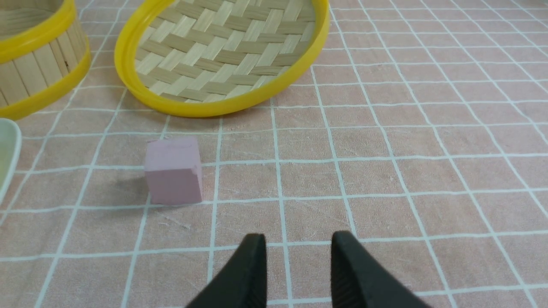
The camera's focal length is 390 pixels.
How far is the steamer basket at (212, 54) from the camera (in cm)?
40.2
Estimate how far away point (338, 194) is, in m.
0.289
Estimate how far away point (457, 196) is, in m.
0.289
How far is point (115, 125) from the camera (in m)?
0.347
